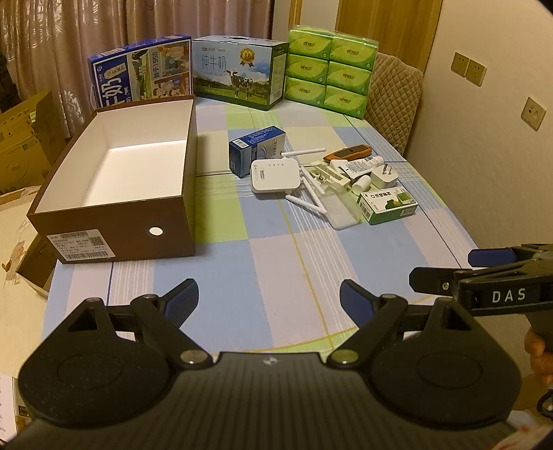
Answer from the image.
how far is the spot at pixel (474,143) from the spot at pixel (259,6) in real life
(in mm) 1399mm.
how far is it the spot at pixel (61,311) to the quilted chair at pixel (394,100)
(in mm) 1215mm.
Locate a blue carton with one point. (258,149)
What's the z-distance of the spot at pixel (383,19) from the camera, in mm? 681mm.
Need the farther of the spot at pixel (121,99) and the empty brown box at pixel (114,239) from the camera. The spot at pixel (121,99).
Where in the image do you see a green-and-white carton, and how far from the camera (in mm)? (389,204), 438mm
